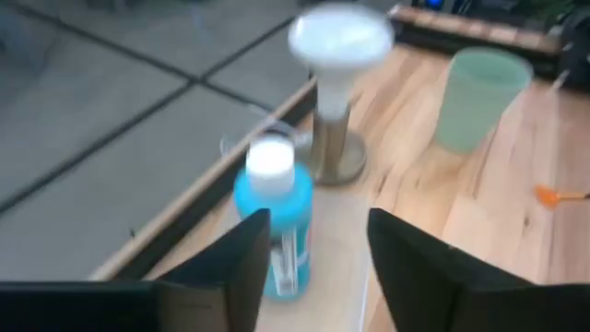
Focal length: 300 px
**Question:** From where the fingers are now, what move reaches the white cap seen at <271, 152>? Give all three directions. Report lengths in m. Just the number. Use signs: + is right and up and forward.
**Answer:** -0.025, 0.007, 0.065

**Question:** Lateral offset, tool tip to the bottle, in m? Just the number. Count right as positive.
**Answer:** -0.023

